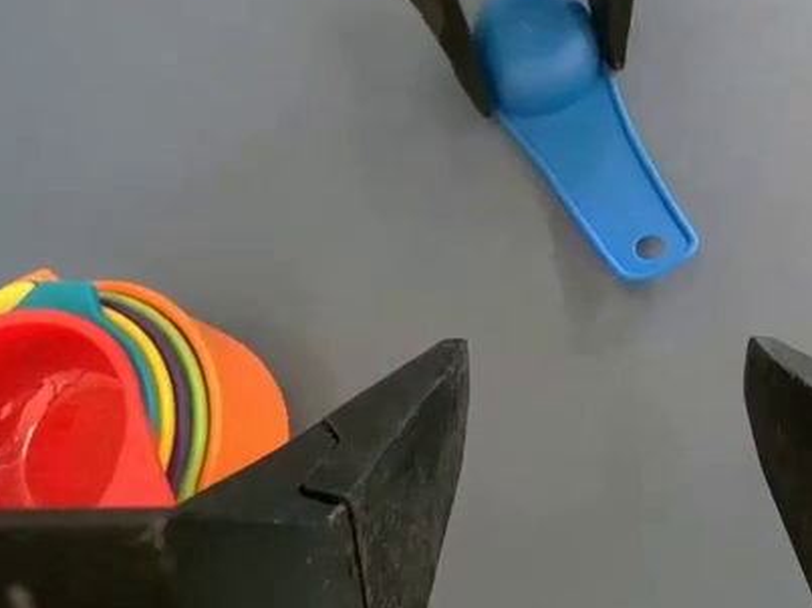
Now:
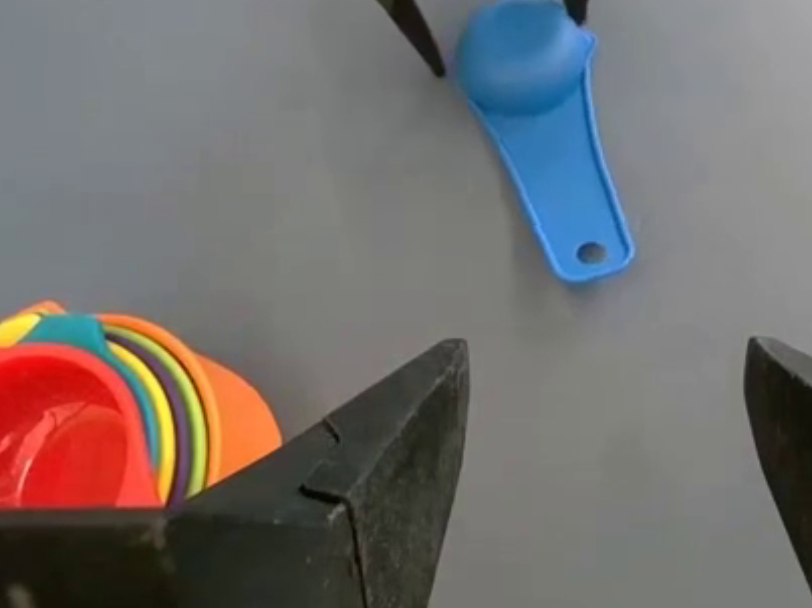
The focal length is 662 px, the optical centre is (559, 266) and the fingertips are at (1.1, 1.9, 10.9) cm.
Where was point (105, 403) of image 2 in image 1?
[104, 371]
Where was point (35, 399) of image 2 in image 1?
[33, 366]
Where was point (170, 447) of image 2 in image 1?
[170, 416]
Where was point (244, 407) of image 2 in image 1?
[247, 377]
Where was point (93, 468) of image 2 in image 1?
[97, 434]
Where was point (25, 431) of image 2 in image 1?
[25, 399]
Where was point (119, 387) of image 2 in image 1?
[118, 355]
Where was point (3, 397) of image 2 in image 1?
[1, 364]
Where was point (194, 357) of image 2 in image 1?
[194, 324]
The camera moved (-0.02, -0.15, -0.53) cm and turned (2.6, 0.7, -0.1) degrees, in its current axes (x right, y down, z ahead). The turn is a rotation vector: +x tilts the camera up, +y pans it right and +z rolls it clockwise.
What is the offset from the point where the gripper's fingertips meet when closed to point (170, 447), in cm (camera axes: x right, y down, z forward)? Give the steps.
In image 1: (170, 416)
Lens distortion: small, but the parallax is too slight for a reliable depth
Estimated depth ≈ 15.7 cm
Right of the camera = (x − centre x) × depth ÷ focal length = (170 − 559) × 15.7 ÷ 662 = -9.2 cm
Down from the camera = (y − centre y) × depth ÷ focal length = (447 − 266) × 15.7 ÷ 662 = 4.3 cm
Offset = (right, down, depth) − fingertips = (-9.2, 4.3, 15.7) − (1.1, 1.9, 10.9) = (-10.3, 2.4, 4.8) cm
Is that point where the fingertips would close? no
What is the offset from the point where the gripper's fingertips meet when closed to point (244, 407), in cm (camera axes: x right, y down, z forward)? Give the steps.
In image 1: (247, 377)
Lens distortion: small
Corrected for the turn = (247, 377) rotated by (-2.6, -0.7, 0.1) degrees = (234, 408)
Disparity in x = 234 − 244 = -10 px
Pixels from centre = 234 − 559 = -325 px
Depth = (focal length × move right − pixels from centre × move ahead) ÷ disparity = (662 × (-0.02) − (-325) × (-0.53)) ÷ (-10) = (-13.24 − 172.25) ÷ (-10) = -185.49 ÷ (-10) = 18.5 cm
Right of the camera = (x − centre x) × depth ÷ focal length = (244 − 559) × 18.5 ÷ 662 = -8.8 cm
Down from the camera = (y − centre y) × depth ÷ focal length = (407 − 266) × 18.5 ÷ 662 = 3.9 cm
Offset = (right, down, depth) − fingertips = (-8.8, 3.9, 18.5) − (1.1, 1.9, 10.9) = (-9.9, 2.0, 7.6) cm
Is that point where the fingertips would close? no
